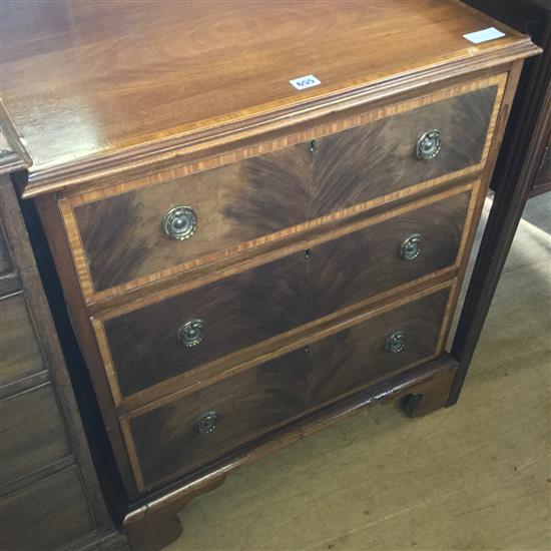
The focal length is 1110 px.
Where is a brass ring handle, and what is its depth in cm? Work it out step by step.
Pixel: (179, 222)
Edge pixels: (162, 231), (195, 213)
Apparent size = √((195 − 162)² + (231 − 213)²) = 38 px
True size ≈ 5.0 cm
Depth = focal length × true size / apparent size = 1110 × 5.0 / 38 = 146.1 cm
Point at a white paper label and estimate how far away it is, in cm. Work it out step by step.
Pixel: (483, 35)
Edge pixels: (463, 37), (504, 33)
Apparent size = √((504 − 463)² + (37 − 33)²) = 41 px
True size ≈ 5.9 cm
Depth = focal length × true size / apparent size = 1110 × 5.9 / 41 = 159.7 cm
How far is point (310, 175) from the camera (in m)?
1.552
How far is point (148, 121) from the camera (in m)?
1.427
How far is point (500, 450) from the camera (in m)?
2.078
